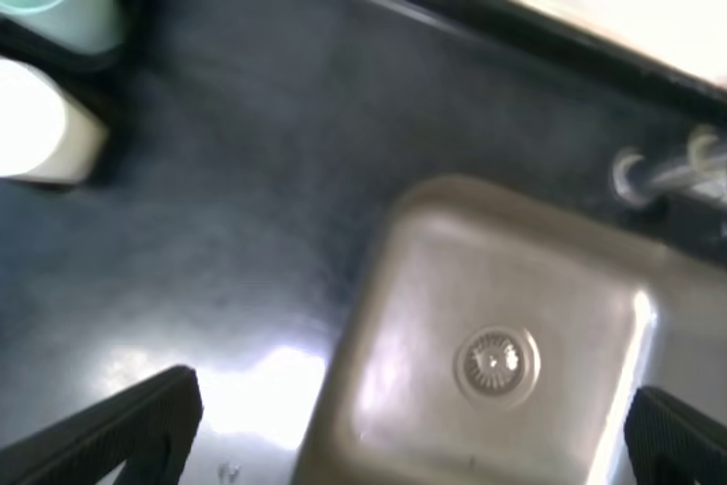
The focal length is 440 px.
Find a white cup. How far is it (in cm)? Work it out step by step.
Position in the image: (45, 135)
Edges: (37, 181), (47, 77)
Span in pixels = √((47 - 37)² + (181 - 77)²) = 104 px
Physical span ≈ 7.5 cm
Depth = focal length × physical span / span in pixels = 440 × 7.5 / 104 = 31.7 cm
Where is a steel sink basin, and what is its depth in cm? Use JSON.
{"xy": [532, 311], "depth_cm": 43.3}
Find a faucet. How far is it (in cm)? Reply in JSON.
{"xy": [703, 173], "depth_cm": 34.1}
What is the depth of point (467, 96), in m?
0.42
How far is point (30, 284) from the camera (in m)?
0.37
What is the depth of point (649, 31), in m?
0.37
